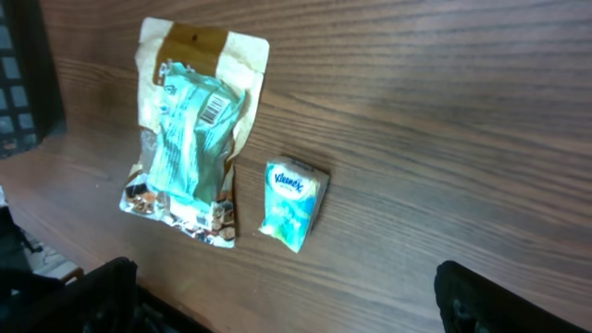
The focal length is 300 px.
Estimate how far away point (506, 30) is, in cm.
17.7
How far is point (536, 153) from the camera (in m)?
0.188
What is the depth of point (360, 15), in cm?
21.4
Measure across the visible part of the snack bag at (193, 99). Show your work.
Actual span ≈ 21.7 cm
Edges: (171, 225), (206, 27)
Span in the image = √((206 − 171)² + (225 − 27)²) = 201 px
